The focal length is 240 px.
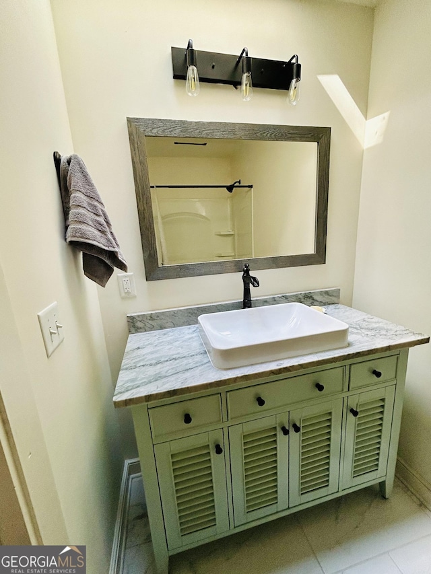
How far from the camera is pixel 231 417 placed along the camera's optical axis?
864 millimetres

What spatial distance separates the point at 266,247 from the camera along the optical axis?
4.37 feet

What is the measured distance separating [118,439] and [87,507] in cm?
53

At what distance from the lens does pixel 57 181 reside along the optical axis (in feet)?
2.64

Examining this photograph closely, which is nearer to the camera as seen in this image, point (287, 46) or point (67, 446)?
point (67, 446)

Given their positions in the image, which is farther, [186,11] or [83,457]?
[186,11]

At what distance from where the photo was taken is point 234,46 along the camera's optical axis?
1.11 meters

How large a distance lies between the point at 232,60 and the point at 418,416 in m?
1.94

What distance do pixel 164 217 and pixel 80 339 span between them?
0.66 meters

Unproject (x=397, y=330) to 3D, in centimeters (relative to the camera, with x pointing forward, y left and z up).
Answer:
(106, -81, -19)

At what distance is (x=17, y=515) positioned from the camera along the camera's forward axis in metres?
0.45

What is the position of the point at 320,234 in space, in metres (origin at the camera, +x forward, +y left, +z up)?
(1.38, -0.61, 0.30)

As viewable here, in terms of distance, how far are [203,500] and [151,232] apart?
1.13 m

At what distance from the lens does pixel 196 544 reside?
0.93 meters

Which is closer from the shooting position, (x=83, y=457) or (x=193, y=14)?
(x=83, y=457)

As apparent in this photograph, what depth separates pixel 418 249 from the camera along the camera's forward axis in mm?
1131

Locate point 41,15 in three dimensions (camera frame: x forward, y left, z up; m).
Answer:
(0.80, 0.59, 0.91)

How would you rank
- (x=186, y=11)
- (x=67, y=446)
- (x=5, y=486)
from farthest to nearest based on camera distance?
(x=186, y=11) > (x=67, y=446) > (x=5, y=486)

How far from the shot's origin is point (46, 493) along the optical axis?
52cm

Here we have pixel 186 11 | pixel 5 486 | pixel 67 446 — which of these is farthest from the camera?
pixel 186 11

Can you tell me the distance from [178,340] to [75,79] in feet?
3.86

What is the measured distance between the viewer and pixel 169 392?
0.73m

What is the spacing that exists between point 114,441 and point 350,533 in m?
1.18
